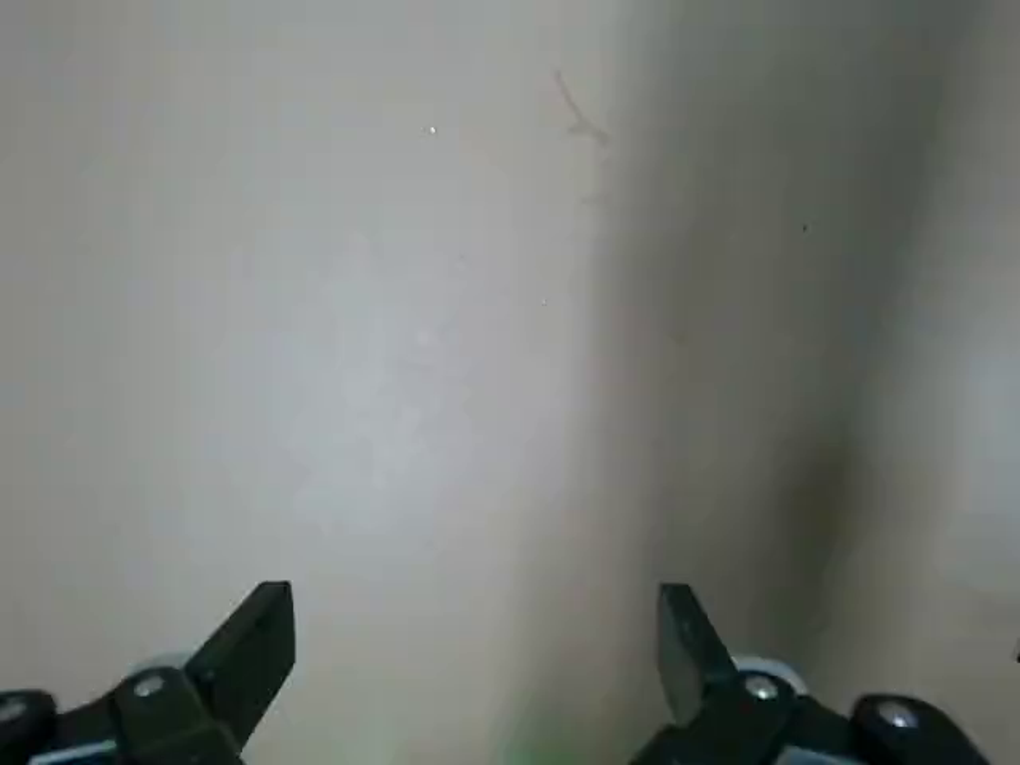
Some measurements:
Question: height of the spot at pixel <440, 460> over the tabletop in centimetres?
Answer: Approximately 0.0 centimetres

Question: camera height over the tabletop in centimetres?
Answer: Approximately 56.2 centimetres

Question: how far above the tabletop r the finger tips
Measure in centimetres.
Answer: Approximately 42.2 centimetres

